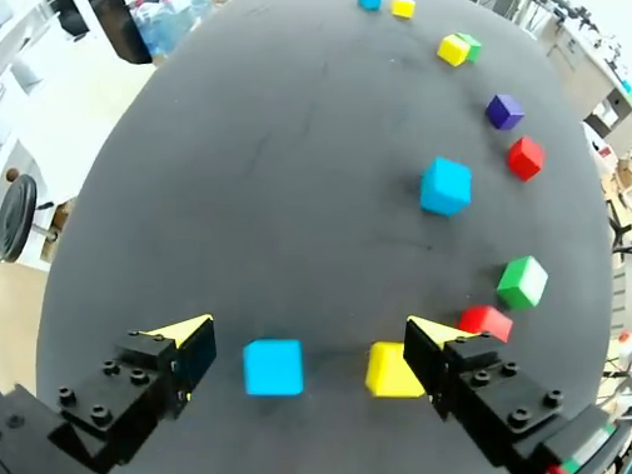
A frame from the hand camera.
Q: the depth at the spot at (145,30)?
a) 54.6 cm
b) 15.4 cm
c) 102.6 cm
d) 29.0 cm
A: c
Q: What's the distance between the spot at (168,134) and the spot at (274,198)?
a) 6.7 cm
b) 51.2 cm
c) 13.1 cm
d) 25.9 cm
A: c
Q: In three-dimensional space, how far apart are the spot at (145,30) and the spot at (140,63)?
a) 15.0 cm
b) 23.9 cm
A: b
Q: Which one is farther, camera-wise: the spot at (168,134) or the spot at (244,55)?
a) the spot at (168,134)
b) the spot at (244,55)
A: b
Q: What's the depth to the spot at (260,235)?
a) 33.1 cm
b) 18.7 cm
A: b
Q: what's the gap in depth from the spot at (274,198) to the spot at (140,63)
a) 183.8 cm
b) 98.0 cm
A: b
